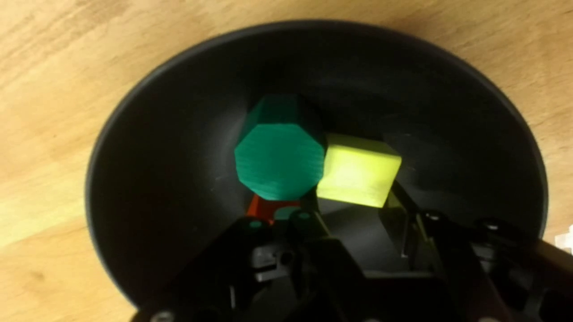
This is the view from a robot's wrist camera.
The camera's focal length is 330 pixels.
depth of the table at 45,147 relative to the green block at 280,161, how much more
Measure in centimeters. 4.8 centimetres
